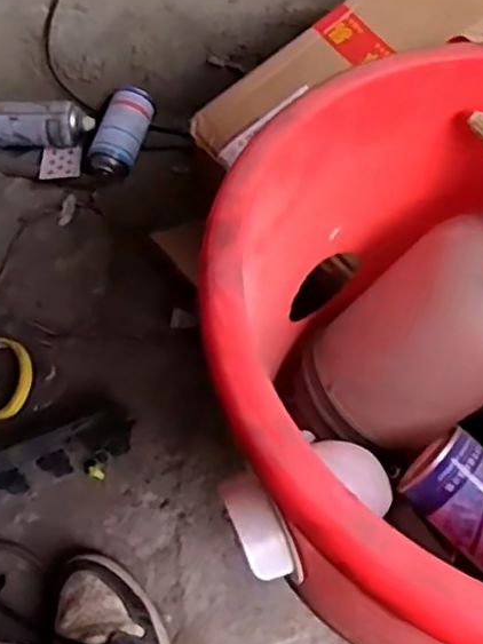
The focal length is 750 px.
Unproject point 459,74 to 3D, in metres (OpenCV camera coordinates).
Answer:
(0.143, -0.162, 0.485)

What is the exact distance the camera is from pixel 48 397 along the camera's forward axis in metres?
0.931

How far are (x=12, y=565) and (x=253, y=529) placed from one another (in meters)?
0.419

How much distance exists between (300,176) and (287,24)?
23.63 inches

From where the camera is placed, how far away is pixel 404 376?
0.580 m

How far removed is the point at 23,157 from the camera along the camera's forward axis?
1.170m

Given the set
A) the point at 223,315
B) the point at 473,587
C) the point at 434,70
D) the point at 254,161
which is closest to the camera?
the point at 473,587

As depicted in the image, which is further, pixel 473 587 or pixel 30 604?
pixel 30 604

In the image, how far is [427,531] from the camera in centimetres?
56.5

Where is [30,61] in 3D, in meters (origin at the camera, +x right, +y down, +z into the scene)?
(-0.311, -0.384, 1.062)

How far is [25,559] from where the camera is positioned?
0.828 m

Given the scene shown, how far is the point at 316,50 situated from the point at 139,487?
1.754 ft

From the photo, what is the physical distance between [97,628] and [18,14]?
766 millimetres

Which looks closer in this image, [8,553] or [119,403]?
[8,553]

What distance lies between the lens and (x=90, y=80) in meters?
1.102

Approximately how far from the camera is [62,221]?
108.9cm

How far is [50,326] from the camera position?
100.9cm

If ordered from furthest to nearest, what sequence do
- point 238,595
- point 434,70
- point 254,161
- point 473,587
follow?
point 238,595 > point 434,70 > point 254,161 > point 473,587

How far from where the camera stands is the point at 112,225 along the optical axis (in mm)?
1073

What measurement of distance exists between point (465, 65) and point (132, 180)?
679mm

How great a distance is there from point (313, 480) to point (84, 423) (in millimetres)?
574

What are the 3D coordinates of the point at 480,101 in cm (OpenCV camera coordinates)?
(16.1, -15.0, 50.3)

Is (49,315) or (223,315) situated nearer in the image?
(223,315)
